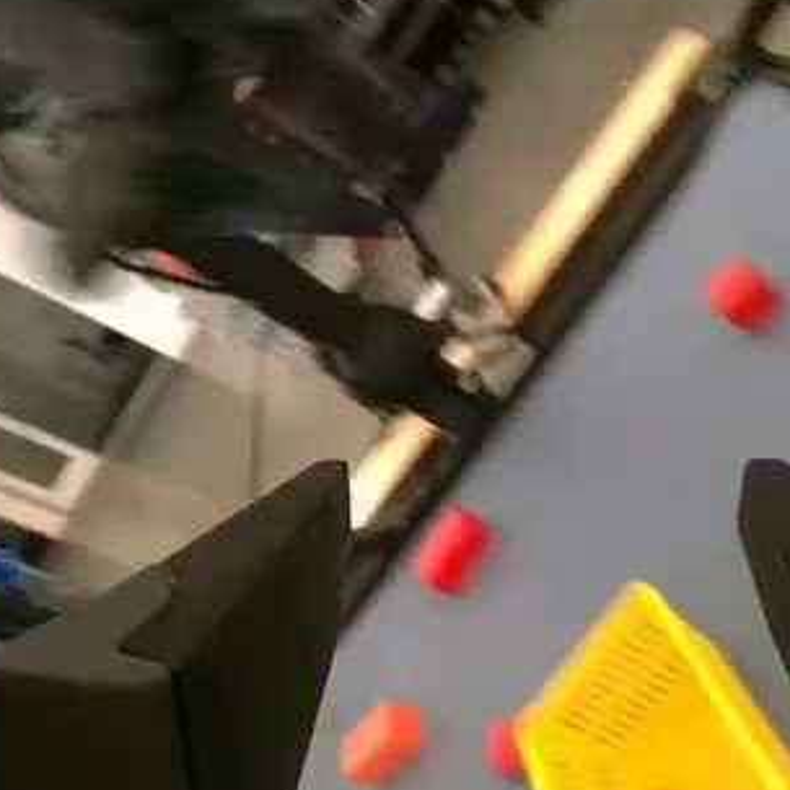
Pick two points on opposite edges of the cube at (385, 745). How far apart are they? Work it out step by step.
Real size ≈ 4.5 cm
Endpoints: (361, 721), (405, 765)
Apparent size = sqrt((405 - 361)^2 + (765 - 721)^2) = 62 px
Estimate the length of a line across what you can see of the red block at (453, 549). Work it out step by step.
Real size ≈ 6.6 cm
Endpoints: (430, 586), (476, 515)
Apparent size = sqrt((476 - 430)^2 + (586 - 515)^2) = 85 px
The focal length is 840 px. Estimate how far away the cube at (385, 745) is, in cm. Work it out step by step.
Distance from the camera = focal length * real size / apparent size = 840 * 4.5 / 62 = 61.0 cm
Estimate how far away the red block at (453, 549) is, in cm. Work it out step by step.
Distance from the camera = focal length * real size / apparent size = 840 * 6.6 / 85 = 65.2 cm
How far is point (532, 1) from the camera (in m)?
4.00
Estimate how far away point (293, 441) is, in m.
3.76
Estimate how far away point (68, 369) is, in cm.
468.1
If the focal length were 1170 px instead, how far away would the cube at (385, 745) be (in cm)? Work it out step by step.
Distance from the camera = focal length * real size / apparent size = 1170 * 4.5 / 62 = 84.9 cm
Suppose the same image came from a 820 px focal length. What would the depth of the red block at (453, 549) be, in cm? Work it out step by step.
Distance from the camera = focal length * real size / apparent size = 820 * 6.6 / 85 = 63.7 cm
